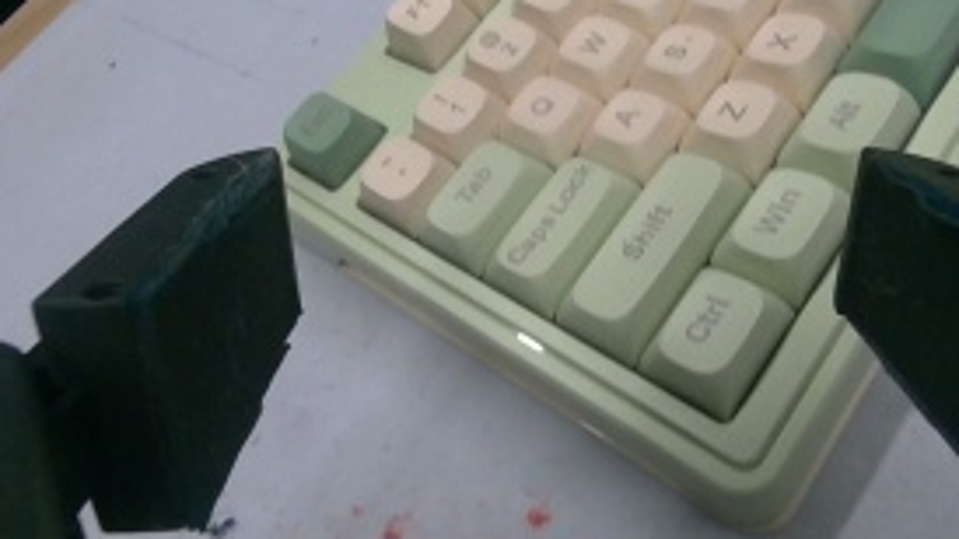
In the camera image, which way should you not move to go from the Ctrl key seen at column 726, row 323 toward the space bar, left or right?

Left

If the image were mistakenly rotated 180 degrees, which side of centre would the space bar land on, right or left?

Left

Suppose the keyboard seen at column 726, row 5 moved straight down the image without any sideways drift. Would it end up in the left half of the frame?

No

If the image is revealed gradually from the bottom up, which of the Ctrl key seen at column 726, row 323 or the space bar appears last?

The space bar

